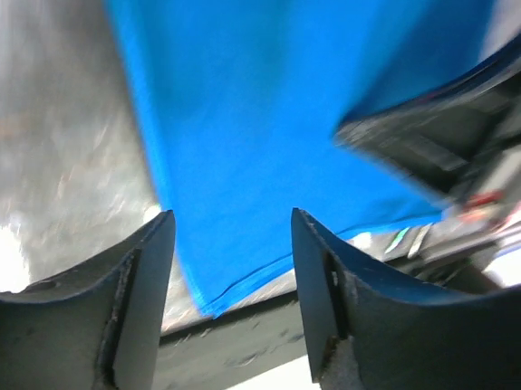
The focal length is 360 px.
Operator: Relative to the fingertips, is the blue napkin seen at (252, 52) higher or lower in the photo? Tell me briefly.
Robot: In the photo, the blue napkin seen at (252, 52) appears higher than the fingertips.
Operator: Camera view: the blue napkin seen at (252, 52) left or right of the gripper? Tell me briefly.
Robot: My answer: right.
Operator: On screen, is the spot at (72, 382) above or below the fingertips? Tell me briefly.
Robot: The spot at (72, 382) appears below the fingertips in the picture.
